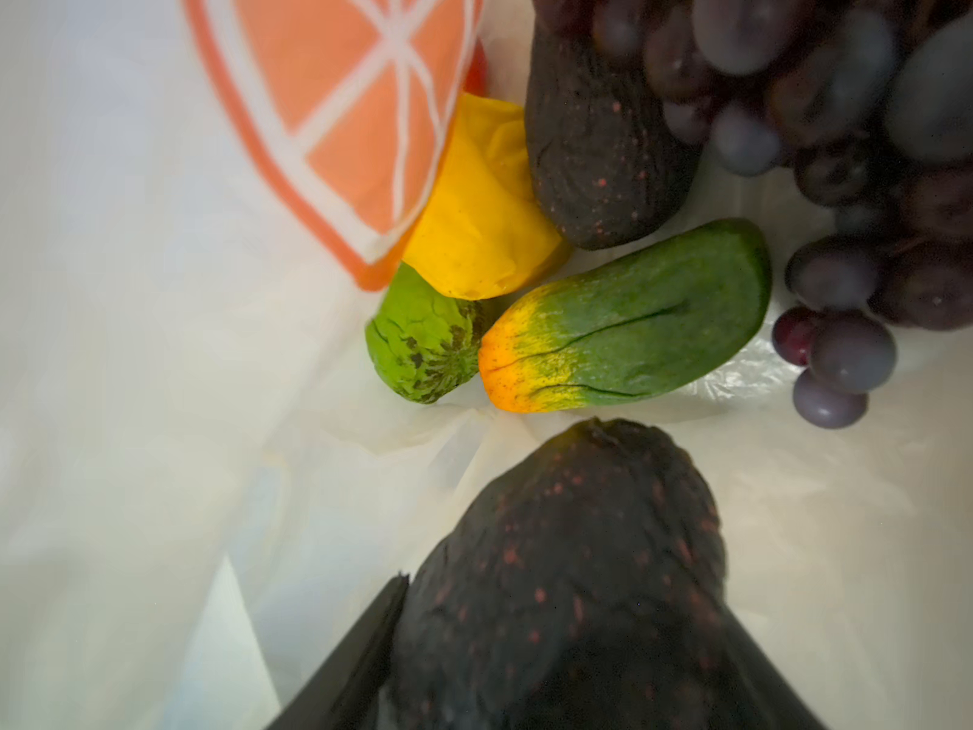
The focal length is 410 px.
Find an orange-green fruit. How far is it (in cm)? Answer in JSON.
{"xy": [607, 338], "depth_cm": 13.5}
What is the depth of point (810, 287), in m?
0.10
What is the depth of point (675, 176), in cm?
11.5
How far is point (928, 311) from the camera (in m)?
0.09
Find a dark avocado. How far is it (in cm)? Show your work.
Position in the image: (611, 163)
Endpoints: (531, 58), (657, 227)
Apparent size = sqrt((657 - 531)^2 + (227 - 58)^2) = 211 px
Actual size: about 5.9 cm
Depth = focal length * actual size / apparent size = 410 * 5.9 / 211 = 11.5 cm
